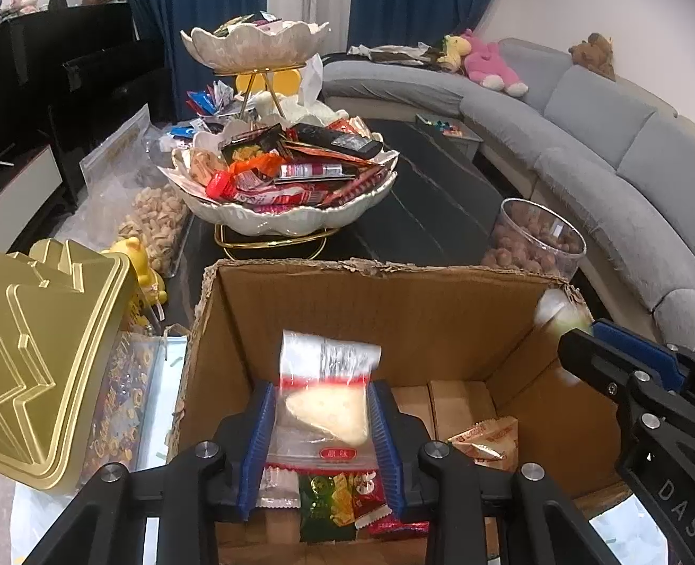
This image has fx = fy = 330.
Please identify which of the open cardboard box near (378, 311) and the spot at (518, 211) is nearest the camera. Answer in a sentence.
In the comparison between the open cardboard box near (378, 311) and the spot at (518, 211), the closer to the camera is the open cardboard box near (378, 311).

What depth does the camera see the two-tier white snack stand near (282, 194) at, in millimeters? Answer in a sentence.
From the lens, the two-tier white snack stand near (282, 194) is about 327 mm away.

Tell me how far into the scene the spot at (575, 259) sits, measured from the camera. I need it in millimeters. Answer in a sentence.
The z-distance from the camera to the spot at (575, 259) is 239 mm.

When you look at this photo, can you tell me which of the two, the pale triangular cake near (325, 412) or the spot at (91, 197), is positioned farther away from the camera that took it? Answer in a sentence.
Comparing the pale triangular cake near (325, 412) with the spot at (91, 197), the object at greater depth is the spot at (91, 197).

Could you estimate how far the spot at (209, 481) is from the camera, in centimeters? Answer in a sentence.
Seen from the camera, the spot at (209, 481) lies at a depth of 6.4 cm.

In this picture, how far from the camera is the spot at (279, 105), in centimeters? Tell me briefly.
The depth of the spot at (279, 105) is 56.5 cm.

